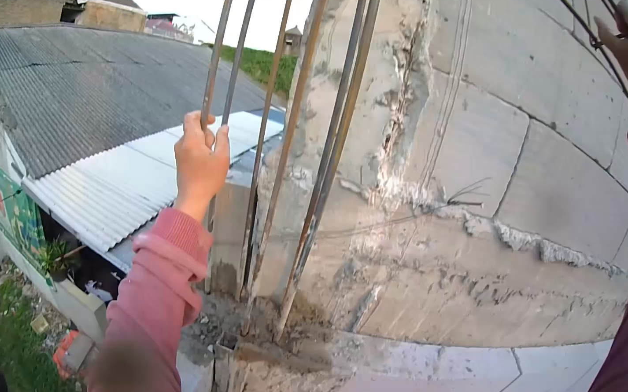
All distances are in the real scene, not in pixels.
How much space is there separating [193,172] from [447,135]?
0.366 metres

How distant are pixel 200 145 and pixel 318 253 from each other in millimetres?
272

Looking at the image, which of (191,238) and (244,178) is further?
(244,178)

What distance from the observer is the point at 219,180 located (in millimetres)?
330

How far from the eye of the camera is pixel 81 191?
6.099ft

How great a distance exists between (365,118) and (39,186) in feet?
9.389

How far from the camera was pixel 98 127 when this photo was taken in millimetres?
2745

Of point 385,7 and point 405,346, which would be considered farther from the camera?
point 405,346

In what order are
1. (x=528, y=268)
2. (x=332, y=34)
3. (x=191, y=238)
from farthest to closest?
(x=528, y=268), (x=332, y=34), (x=191, y=238)

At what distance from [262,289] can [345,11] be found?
0.527 metres

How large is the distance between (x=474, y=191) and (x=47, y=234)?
3721mm

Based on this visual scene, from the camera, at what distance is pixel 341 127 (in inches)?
10.82

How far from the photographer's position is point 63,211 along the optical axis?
1481mm

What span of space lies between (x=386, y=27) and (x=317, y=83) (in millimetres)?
135

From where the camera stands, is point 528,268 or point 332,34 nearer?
point 332,34

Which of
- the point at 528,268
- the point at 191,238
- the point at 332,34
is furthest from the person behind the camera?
the point at 528,268

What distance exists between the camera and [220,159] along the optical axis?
1.069ft

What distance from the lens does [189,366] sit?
13.94 inches

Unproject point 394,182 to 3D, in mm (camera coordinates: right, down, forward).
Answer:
(127, -20, 414)

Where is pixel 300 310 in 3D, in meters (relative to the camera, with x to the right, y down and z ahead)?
(-0.024, 0.243, 0.536)

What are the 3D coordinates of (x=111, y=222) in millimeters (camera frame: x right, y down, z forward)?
(-1657, 240, 1774)

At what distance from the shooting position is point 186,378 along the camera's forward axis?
33.3cm

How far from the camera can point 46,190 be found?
61.12 inches
